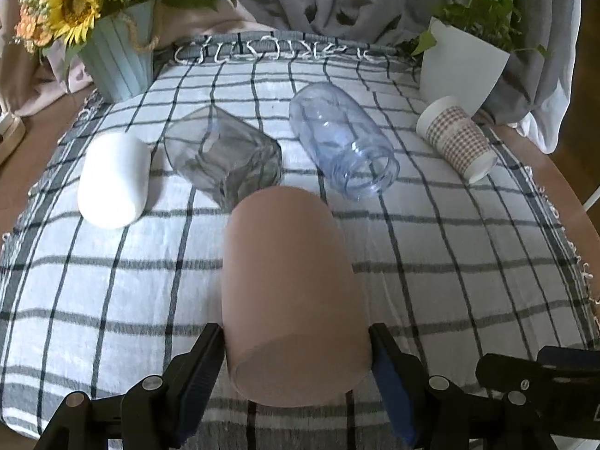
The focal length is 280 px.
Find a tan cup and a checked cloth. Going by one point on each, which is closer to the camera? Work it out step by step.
Tan cup: at (291, 297), depth ≈ 10.6 cm
Checked cloth: at (465, 272), depth ≈ 21.9 cm
Comparison: 10.6 < 21.9
Closer: tan cup
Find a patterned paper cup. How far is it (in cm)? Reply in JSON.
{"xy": [445, 126], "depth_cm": 26.7}
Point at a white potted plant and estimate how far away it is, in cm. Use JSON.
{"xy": [465, 45], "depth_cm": 26.1}
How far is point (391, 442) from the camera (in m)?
0.147
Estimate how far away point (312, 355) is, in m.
0.100
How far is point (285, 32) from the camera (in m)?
0.415
